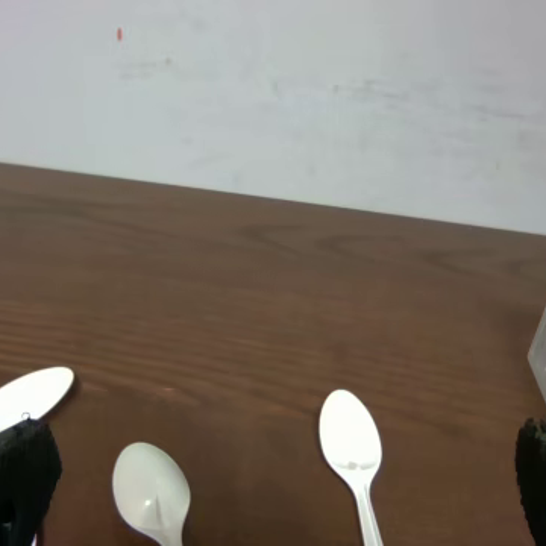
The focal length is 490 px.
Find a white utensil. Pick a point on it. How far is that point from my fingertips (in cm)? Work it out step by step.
Where the fingertips would meet: at (276, 448), depth ≈ 9.5 cm
White utensil: at (150, 490), depth ≈ 25.8 cm
Ahead = object depth - fingertip depth = 25.8 - 9.5 = 16.3 cm
Right of the fingertips ≈ -6.8 cm
Down from the fingertips ≈ 8.0 cm
Straight-line distance = √(ahead² + right² + down²) = √(16.3² + (-6.8)² + 8.0²) = 19.4 cm
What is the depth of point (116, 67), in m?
0.539
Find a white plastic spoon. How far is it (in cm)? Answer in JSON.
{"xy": [32, 393], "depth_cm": 29.5}
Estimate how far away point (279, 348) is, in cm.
37.8
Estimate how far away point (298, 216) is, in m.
0.577
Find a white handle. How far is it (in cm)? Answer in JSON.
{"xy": [363, 492], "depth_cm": 27.6}
